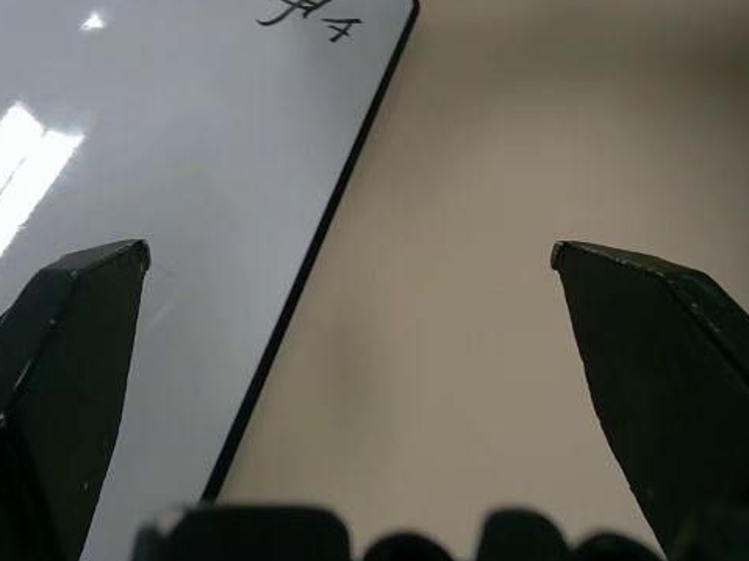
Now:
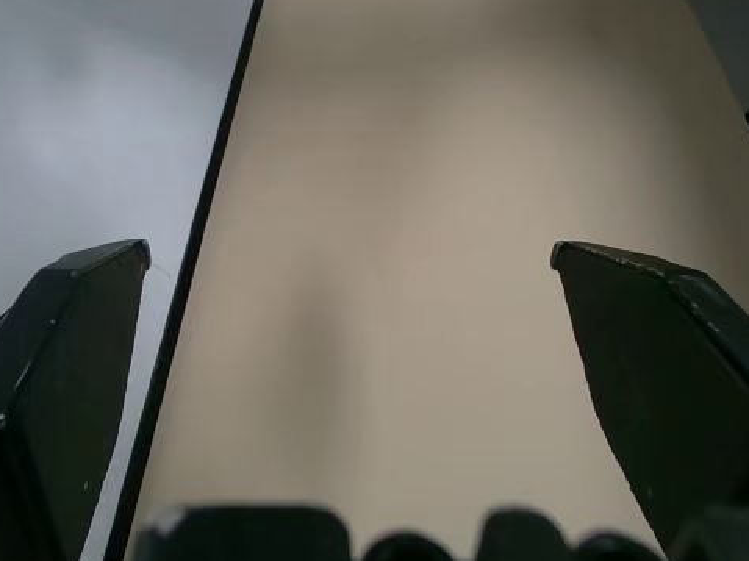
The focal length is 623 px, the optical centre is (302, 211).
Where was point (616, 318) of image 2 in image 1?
on the gripper
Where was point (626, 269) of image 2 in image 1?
on the gripper
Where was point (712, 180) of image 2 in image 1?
out of view
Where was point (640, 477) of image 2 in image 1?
on the gripper
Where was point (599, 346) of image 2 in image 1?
on the gripper
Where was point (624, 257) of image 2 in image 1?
on the gripper
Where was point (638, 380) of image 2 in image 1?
on the gripper
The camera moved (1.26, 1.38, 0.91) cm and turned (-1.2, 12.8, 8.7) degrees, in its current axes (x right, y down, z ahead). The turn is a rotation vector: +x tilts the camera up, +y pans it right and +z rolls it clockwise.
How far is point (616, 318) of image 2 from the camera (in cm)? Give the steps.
Same point in image 1: it moves with the camera, so can't triangulate
Depth by eye ≈ 8.6 cm
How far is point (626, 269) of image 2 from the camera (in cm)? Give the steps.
Same point in image 1: it moves with the camera, so can't triangulate
Depth by eye ≈ 8.4 cm
